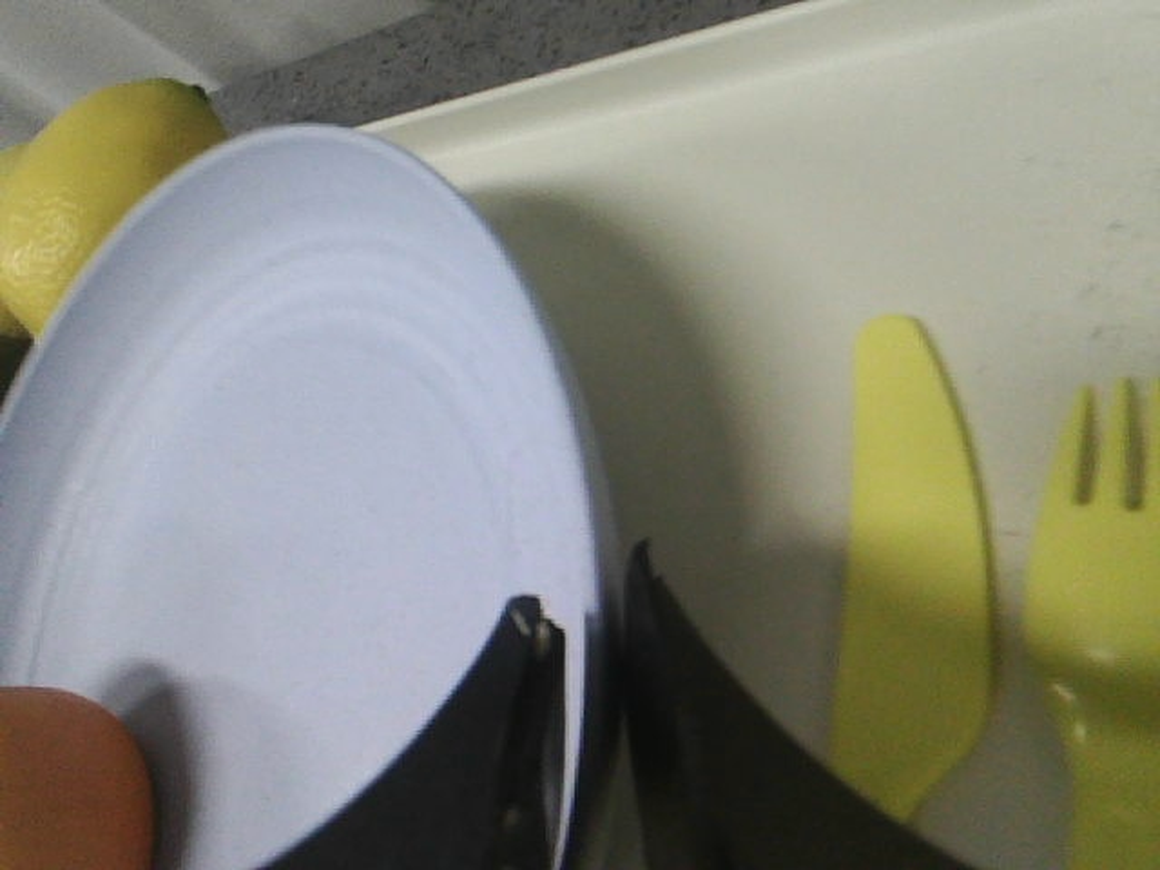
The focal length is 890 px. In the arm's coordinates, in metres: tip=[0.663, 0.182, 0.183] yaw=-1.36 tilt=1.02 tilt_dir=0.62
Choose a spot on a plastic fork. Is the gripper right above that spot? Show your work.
Plastic fork: pixel (1093, 580)
Spot straight below the gripper: (597, 659)
Gap right in the image ≈ 0.056 m
Gap up in the image ≈ 0.010 m
Image right, in the arm's axes = (cos(yaw), sin(yaw)) = (cos(-1.36), sin(-1.36)) = (0.209, -0.978)
Image up, in the arm's axes = (-sin(yaw), cos(yaw)) = (0.978, 0.209)
Move = gap right * image right + gap up * image up = 0.056 * (0.209, -0.978) + 0.010 * (0.978, 0.209) = (0.021, -0.053) m
Goal = tip + move = (0.663, 0.182) + (0.021, -0.053) = (0.684, 0.129) m
Distance to move = sqrt(0.021^2 + (-0.053)^2) = 0.057 m
Lined up (within 0.02 m)? 0.057 >= 0.02, so no
